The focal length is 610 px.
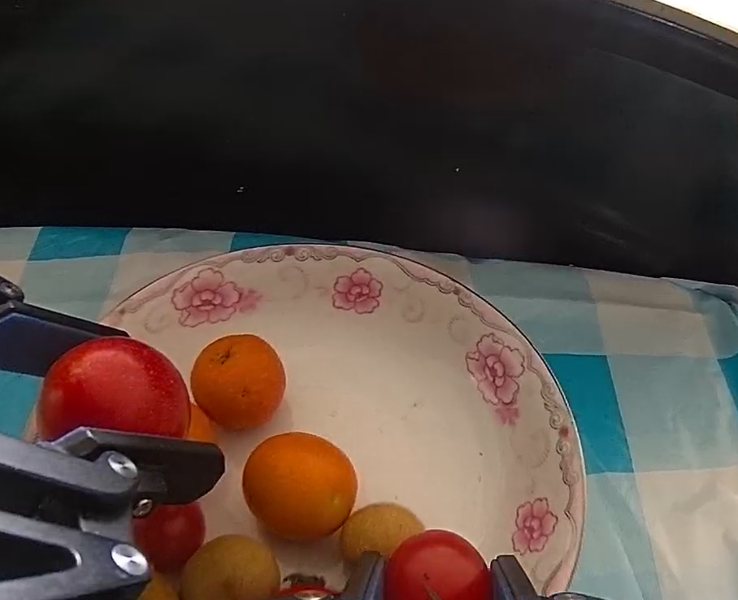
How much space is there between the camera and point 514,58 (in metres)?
0.21

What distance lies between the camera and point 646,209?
0.796 feet

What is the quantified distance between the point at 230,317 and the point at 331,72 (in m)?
0.10

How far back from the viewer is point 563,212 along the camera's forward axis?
254mm

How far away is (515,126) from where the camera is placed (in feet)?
0.75

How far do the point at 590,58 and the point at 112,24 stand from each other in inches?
7.47

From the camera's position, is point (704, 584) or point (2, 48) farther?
point (2, 48)

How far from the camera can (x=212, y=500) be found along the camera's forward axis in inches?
7.30

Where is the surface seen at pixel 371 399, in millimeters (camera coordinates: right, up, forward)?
(1, -35, 211)

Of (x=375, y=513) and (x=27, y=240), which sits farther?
(x=27, y=240)

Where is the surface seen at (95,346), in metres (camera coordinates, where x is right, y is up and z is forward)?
(-0.071, -0.009, 0.145)

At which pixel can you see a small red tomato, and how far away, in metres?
(436, 581), 0.121 metres

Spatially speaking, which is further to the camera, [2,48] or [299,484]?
[2,48]

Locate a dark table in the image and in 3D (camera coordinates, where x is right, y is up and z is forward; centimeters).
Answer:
(347,106), at (-1.0, 7.9, 23.7)

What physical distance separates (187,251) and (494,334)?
14.9 centimetres

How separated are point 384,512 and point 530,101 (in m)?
0.16

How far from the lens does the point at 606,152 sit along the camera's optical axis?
0.748ft

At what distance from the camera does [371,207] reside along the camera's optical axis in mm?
269

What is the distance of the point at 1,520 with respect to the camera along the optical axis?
0.07 metres
